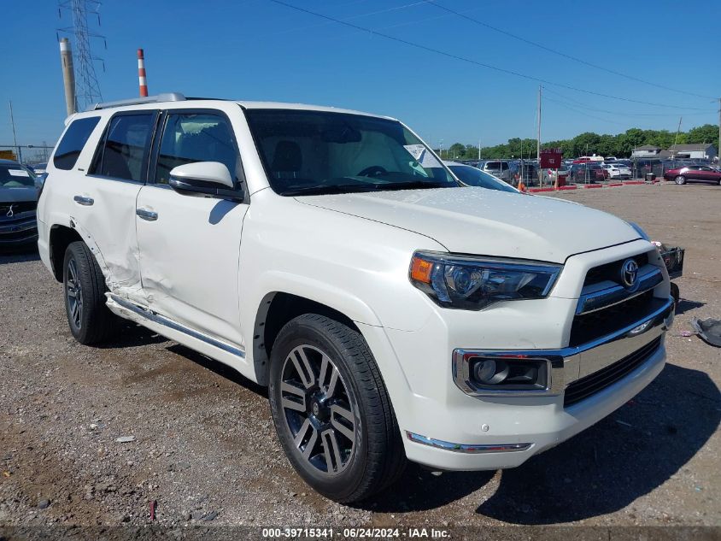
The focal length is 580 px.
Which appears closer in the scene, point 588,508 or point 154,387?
point 588,508

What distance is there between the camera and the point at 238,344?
3.22m

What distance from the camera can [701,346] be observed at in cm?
493

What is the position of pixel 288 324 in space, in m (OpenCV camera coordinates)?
(-0.35, 0.26, 2.82)

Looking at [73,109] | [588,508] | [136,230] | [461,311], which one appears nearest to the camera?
[461,311]

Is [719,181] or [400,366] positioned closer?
[400,366]

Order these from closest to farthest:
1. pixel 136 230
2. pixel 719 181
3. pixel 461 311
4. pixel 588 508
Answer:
pixel 461 311 → pixel 588 508 → pixel 136 230 → pixel 719 181

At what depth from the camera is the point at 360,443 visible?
97.8 inches

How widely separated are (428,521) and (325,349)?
937 millimetres

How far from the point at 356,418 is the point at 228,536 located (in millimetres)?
793

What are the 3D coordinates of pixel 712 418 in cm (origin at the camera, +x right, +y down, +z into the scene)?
(221, 93, 367)

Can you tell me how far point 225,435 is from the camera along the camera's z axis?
3.50 metres

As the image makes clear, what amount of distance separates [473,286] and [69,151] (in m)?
4.24

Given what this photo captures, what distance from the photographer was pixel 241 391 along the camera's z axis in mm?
4113

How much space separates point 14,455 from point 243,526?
1.54 m

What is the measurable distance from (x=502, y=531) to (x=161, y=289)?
2506 millimetres

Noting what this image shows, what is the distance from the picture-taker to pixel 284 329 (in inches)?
111

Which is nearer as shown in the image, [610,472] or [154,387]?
[610,472]

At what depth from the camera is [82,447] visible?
3356 mm

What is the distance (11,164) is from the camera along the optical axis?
1120 cm

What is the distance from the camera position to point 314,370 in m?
2.77

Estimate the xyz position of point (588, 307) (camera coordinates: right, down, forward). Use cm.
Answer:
(93, 15, 237)

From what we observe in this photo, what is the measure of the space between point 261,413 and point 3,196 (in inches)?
338
